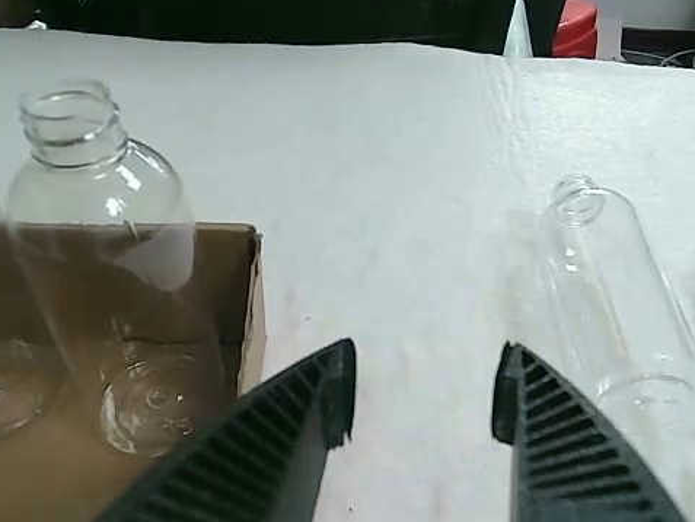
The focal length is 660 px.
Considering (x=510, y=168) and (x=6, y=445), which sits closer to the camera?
(x=6, y=445)

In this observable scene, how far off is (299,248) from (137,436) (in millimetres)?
103

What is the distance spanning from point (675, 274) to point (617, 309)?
0.127 ft

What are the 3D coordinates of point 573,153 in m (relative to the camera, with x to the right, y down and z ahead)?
(0.121, -0.058, 0.346)

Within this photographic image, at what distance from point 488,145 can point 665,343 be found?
14.6 centimetres

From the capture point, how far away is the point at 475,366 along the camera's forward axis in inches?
9.48

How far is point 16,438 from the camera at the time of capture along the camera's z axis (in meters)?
0.22

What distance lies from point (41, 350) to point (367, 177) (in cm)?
16.2

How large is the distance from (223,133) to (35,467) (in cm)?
19.3

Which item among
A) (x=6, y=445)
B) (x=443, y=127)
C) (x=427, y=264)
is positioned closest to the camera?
(x=6, y=445)

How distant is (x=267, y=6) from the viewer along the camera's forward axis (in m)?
0.56

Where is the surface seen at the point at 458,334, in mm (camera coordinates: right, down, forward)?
(43, 29, 252)

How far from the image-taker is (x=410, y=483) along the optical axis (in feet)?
0.68

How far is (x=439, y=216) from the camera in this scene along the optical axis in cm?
30.4

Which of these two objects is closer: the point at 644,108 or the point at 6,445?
the point at 6,445

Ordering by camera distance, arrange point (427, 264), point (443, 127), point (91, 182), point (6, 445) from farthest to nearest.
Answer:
point (443, 127) → point (427, 264) → point (6, 445) → point (91, 182)

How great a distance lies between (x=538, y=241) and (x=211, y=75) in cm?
21.8

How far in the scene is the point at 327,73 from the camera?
1.316ft

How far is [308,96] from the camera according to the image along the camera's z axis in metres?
0.38

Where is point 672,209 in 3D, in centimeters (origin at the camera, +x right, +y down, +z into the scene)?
(15.9, -2.5, 31.2)

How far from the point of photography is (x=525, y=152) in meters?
0.35

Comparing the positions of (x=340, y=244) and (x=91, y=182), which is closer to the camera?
(x=91, y=182)

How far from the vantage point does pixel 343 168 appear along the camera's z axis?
1.081 ft
